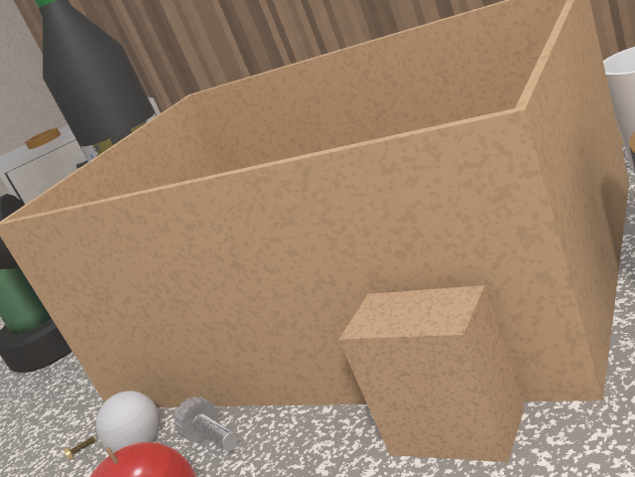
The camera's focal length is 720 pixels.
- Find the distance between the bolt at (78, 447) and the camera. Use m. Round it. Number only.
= 0.53
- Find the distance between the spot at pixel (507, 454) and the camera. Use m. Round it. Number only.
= 0.37
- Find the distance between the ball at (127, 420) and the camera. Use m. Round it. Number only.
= 0.49
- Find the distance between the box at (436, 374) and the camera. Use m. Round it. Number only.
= 0.36
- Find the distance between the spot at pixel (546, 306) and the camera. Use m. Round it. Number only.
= 0.37
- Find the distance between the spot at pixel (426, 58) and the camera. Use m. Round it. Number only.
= 0.59
